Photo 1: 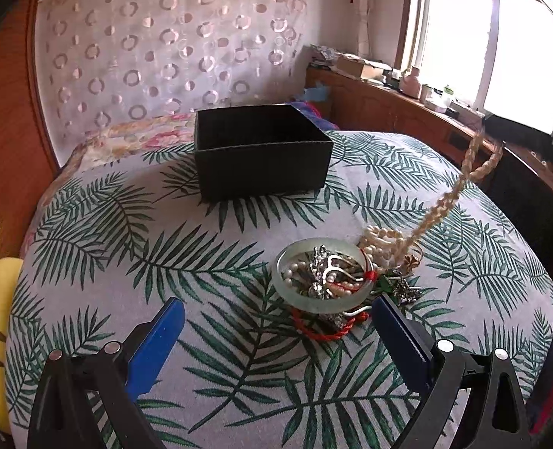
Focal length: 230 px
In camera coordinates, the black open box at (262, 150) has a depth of 192 mm.
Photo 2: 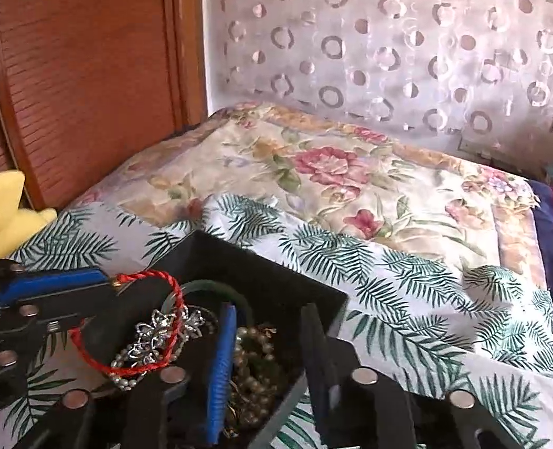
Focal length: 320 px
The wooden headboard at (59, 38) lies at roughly 637 mm from the camera.
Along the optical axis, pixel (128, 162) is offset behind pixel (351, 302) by 345 mm.
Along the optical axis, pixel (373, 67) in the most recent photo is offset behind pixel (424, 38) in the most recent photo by 229 mm.
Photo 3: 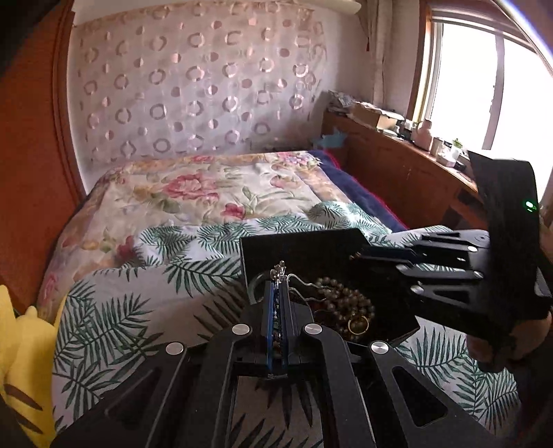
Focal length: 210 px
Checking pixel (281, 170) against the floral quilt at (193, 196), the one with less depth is the floral quilt at (193, 196).
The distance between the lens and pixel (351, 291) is 200 mm.
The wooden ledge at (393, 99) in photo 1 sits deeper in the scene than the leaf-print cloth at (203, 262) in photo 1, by 1069 mm.
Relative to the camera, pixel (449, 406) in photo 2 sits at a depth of 64 mm.
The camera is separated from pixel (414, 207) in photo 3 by 1233 mm.
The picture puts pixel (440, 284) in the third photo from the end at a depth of 164 mm.
